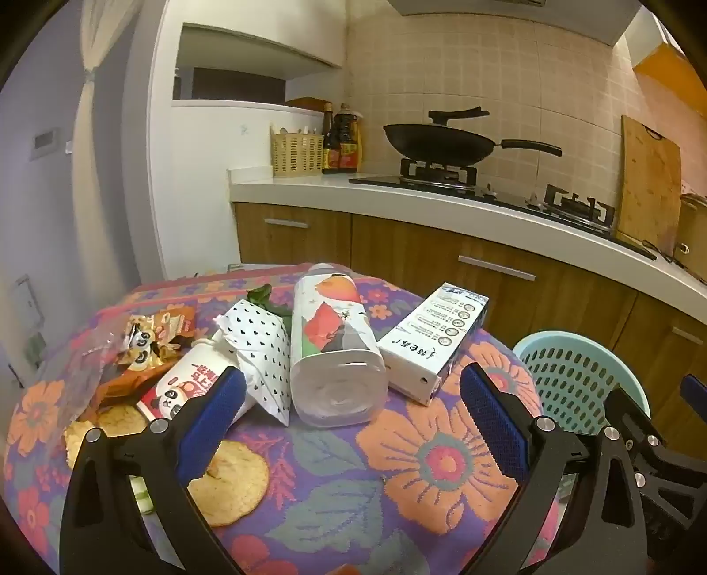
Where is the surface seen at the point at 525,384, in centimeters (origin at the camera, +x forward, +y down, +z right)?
(21.0, 8.7, 16.2)

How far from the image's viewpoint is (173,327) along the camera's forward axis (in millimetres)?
249

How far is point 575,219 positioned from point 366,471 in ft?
2.220

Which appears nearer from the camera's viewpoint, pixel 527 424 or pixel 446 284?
pixel 527 424

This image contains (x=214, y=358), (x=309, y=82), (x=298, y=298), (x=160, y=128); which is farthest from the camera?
(x=309, y=82)

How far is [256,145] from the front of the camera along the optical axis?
2.334ft

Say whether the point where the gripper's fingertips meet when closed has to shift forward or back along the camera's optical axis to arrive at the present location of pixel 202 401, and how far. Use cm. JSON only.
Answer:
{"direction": "back", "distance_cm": 5.5}

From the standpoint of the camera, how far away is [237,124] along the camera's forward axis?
0.620 m

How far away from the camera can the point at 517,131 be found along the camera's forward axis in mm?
709

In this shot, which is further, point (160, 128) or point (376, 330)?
point (160, 128)

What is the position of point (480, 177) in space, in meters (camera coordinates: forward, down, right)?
(0.857, -0.424, 0.465)

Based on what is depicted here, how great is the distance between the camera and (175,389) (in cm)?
13.7

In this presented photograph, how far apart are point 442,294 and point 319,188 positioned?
38.9 centimetres

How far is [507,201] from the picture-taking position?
1.576 feet

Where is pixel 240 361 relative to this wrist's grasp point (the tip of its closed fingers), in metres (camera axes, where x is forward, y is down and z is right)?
(0.027, 0.009, -0.071)

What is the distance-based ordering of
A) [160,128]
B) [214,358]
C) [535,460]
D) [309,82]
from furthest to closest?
[309,82] > [160,128] > [214,358] > [535,460]

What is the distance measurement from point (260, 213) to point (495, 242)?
1.854 ft

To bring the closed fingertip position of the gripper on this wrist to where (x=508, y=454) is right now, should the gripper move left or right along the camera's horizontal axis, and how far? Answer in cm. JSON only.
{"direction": "right", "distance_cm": 4.7}

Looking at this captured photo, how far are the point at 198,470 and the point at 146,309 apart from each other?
35.1 cm

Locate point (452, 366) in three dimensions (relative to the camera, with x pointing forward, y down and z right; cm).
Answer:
(21.5, 6.2, 8.4)

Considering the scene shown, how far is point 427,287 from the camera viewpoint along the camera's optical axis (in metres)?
0.521

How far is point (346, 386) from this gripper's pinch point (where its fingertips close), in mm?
41

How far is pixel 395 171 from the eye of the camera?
101.5 cm

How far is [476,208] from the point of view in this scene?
0.399m

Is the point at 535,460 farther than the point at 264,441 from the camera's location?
No

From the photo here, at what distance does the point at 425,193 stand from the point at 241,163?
544mm

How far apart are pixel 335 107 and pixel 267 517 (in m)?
1.208
